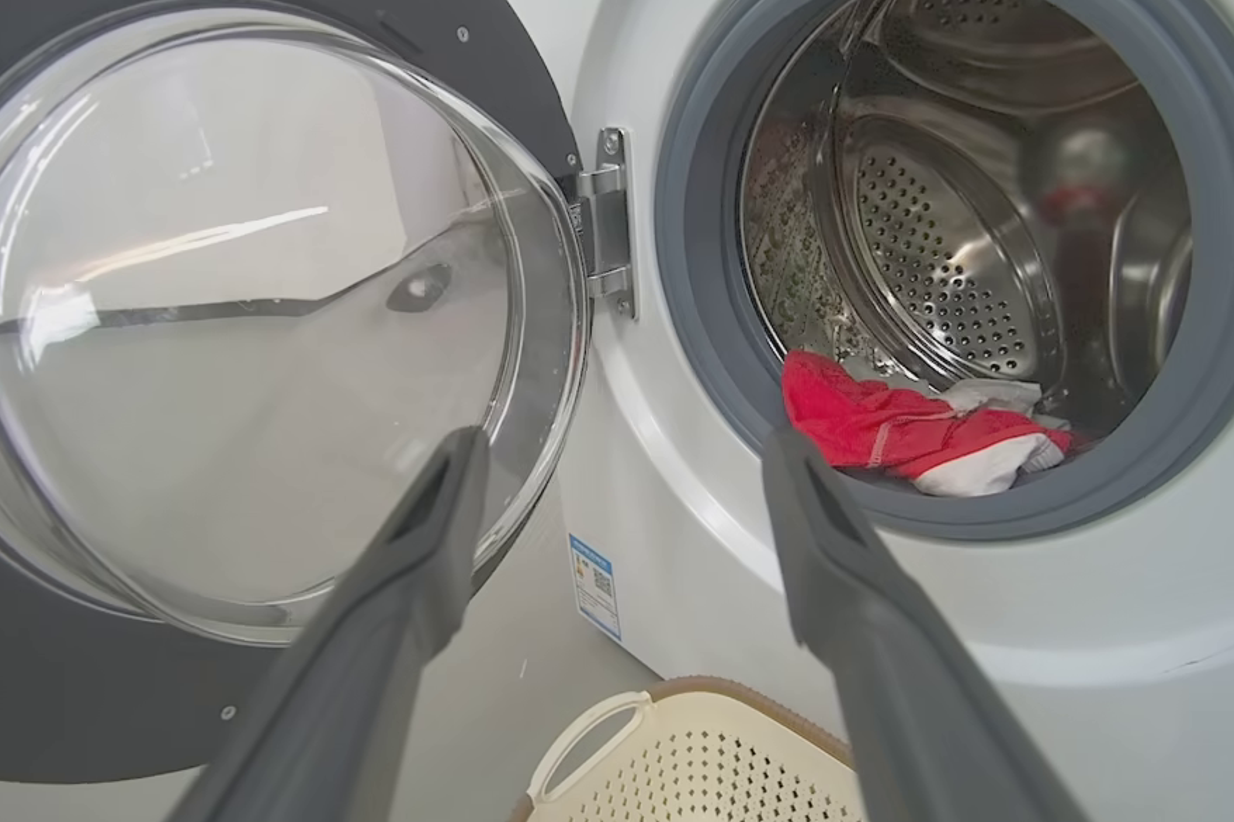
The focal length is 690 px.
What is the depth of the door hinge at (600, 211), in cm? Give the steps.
Actual size ≈ 11.7 cm
Opposite edges: (597, 141), (604, 301)
Size in the image = √((604 − 597)² + (301 − 141)²) = 160 px
Depth = focal length × actual size ÷ size in the image = 690 × 11.7 ÷ 160 = 50.5 cm
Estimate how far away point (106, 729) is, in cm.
31.4
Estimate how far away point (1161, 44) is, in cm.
25.3
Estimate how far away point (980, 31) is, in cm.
60.7
